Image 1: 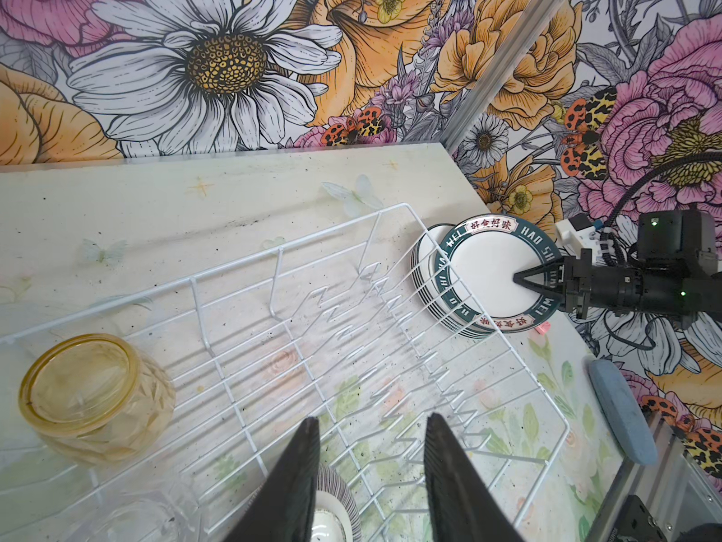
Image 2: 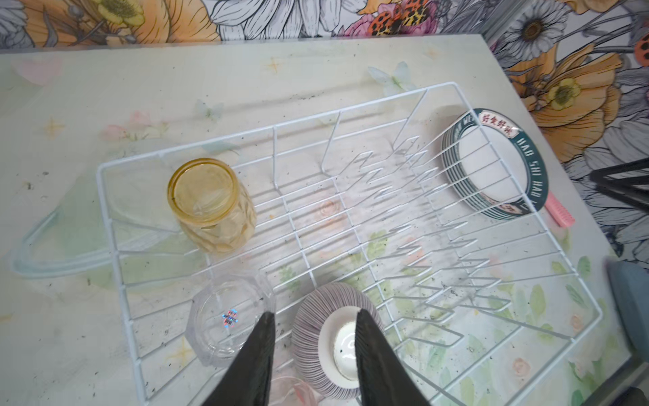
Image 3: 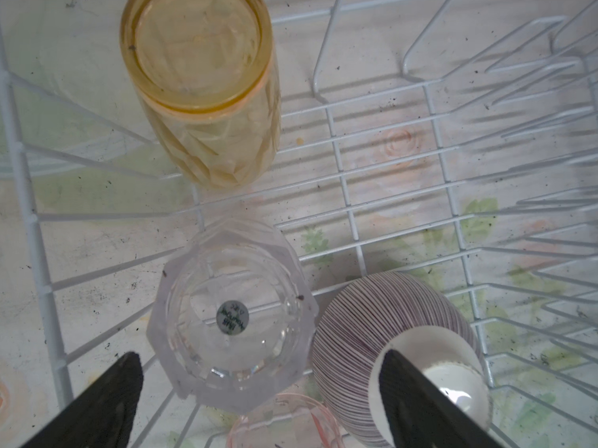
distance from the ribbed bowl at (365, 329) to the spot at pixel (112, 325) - 7.4 in
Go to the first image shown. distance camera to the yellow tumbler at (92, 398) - 8.4 in
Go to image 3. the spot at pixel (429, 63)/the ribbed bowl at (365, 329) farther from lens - The spot at pixel (429, 63)
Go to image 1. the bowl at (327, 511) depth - 10.1 in
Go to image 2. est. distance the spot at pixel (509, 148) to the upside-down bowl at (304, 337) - 19.5 in
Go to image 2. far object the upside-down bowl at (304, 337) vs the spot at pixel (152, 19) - The spot at pixel (152, 19)
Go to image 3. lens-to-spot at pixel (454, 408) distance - 3.0 in
